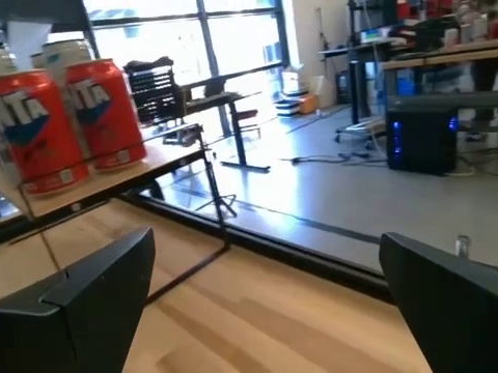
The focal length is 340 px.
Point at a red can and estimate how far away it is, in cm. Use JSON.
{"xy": [95, 81], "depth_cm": 35.8}
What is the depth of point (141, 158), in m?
0.399
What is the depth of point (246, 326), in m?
0.331
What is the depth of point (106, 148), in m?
0.375
